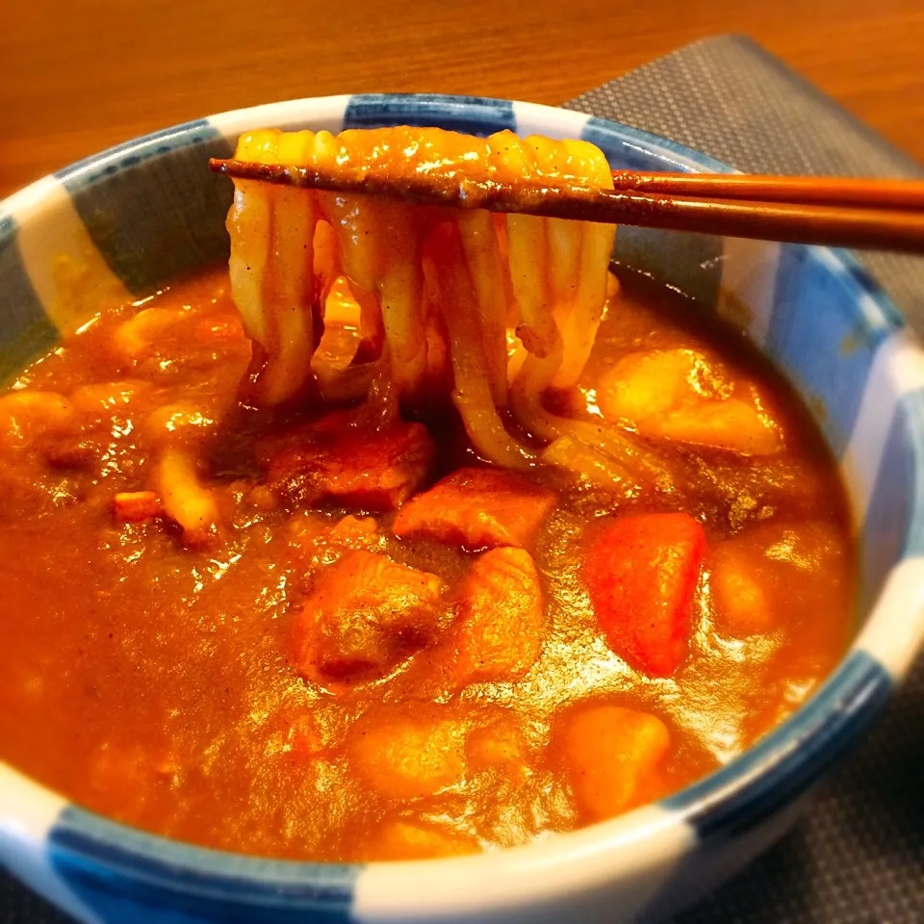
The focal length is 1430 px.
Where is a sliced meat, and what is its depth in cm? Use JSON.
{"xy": [349, 464], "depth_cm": 27.3}
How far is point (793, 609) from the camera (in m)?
0.251
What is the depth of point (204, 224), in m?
0.319
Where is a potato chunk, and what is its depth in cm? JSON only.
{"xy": [686, 403], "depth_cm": 28.9}
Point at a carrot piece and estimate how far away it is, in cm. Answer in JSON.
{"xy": [645, 586], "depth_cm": 25.0}
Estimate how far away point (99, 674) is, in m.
0.246
